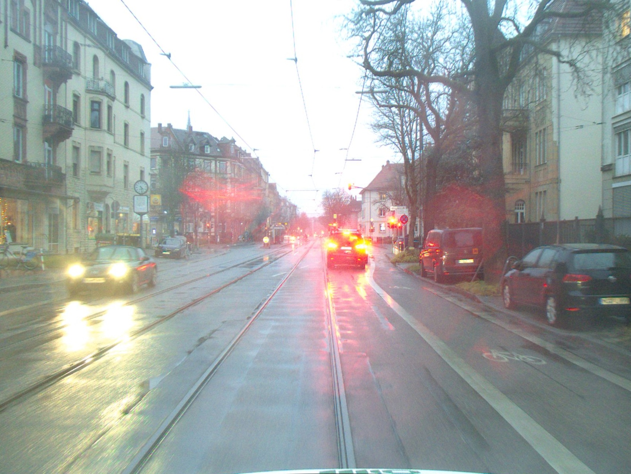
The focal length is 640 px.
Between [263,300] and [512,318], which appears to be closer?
[512,318]

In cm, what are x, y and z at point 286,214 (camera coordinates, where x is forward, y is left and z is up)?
(7249, 331, 247)

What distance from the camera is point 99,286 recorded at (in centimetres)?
1679

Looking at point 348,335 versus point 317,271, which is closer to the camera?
point 348,335

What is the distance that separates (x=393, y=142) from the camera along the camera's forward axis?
4027cm

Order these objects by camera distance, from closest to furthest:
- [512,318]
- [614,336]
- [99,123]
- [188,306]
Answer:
[614,336], [512,318], [188,306], [99,123]

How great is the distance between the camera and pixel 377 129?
4103cm

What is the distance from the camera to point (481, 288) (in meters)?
17.1

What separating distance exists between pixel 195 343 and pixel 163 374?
1.96 metres

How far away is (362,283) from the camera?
68.1 ft

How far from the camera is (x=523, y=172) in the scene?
4758cm

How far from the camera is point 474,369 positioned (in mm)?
7460

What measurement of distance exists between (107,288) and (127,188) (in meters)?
41.8

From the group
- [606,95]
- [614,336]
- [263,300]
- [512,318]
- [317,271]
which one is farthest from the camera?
[606,95]

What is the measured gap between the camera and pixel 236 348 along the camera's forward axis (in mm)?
8893

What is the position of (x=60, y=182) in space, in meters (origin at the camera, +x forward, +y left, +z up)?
(39.45, 15.59, 3.19)

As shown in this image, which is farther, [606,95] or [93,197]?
[93,197]

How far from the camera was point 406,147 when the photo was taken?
121ft

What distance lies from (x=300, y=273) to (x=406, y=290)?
25.5 feet

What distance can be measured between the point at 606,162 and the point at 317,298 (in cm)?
2359

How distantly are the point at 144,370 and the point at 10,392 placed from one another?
4.83 ft

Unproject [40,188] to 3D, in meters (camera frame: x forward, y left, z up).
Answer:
(38.05, 16.21, 2.75)

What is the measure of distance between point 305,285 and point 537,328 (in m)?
9.23
